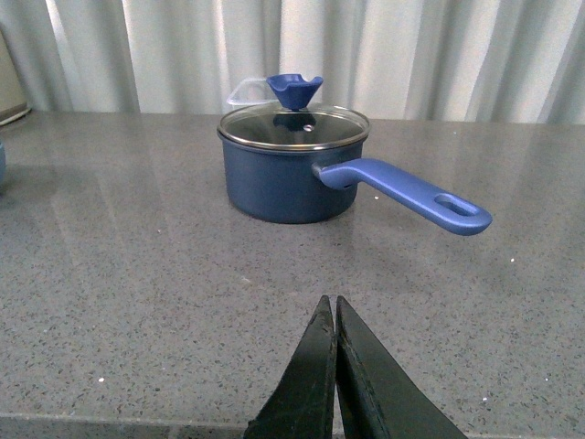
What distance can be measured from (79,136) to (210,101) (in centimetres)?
27.3

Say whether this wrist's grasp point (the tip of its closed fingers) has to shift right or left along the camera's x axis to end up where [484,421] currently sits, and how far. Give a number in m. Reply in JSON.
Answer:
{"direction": "right", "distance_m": 0.103}

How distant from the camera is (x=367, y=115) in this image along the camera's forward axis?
2.541ft

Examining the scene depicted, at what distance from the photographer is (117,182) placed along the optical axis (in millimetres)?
484

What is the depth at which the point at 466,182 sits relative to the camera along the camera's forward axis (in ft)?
1.636

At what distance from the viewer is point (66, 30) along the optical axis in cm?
70.3

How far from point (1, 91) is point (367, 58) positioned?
0.730 metres

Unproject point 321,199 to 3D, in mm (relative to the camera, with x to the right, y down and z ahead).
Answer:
(29, -25, 379)

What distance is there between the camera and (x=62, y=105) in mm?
807

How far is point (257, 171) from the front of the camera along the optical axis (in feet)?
1.196

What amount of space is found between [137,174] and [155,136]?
17.5cm

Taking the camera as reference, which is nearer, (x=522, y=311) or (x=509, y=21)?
(x=522, y=311)

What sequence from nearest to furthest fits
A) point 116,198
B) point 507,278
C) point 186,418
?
point 186,418, point 507,278, point 116,198

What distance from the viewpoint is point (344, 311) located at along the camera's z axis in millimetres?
92

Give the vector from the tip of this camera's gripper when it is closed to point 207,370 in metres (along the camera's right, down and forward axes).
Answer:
(-0.063, 0.073, 0.135)

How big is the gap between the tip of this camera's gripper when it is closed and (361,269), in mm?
236

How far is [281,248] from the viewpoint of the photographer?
14.02 inches

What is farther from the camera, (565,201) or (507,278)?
(565,201)

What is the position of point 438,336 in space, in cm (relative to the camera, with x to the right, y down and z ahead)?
(10.5, 8.1, 26.3)

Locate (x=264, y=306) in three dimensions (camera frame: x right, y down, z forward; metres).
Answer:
(-0.022, 0.065, 0.286)

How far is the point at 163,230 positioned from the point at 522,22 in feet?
2.498

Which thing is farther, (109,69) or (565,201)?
(109,69)

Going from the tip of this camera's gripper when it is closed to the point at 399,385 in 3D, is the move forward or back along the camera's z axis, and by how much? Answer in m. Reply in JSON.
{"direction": "back", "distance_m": 0.034}

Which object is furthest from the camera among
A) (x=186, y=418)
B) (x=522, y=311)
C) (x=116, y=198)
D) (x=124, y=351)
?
(x=116, y=198)

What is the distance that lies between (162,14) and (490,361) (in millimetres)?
779

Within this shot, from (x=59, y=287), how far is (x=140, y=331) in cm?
9.7

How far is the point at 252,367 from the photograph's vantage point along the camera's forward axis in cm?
23.7
